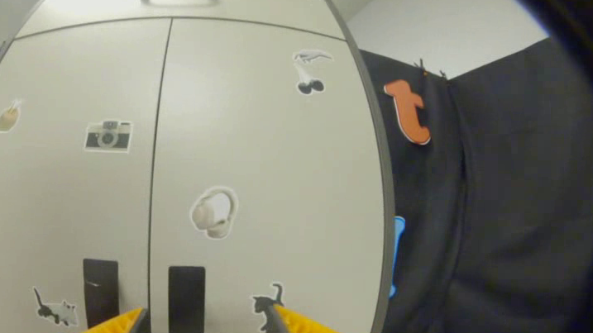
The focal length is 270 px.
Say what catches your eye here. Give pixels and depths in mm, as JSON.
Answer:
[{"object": "pale double-door shoe cabinet", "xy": [257, 145], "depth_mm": 256}]

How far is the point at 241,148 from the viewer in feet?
0.816

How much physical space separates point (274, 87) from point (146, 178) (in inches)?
6.99

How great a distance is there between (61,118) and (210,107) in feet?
0.532

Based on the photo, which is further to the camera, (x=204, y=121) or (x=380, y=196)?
(x=380, y=196)

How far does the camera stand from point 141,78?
237 millimetres

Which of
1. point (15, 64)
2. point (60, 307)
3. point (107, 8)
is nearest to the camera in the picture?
point (60, 307)

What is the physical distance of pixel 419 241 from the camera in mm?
806

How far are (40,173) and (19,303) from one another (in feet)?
0.524

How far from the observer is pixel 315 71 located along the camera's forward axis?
31.7cm

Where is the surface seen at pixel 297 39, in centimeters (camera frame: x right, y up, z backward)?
(1.6, 19.9, -33.2)

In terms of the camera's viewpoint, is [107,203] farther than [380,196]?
No

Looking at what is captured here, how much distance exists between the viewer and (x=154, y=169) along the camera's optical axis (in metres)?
0.211

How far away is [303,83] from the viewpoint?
303 millimetres

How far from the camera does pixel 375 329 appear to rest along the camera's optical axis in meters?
0.244

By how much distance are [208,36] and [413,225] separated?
0.820 meters

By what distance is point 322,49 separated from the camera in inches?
13.37

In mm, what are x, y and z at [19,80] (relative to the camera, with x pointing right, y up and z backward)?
(-318, 147, -174)
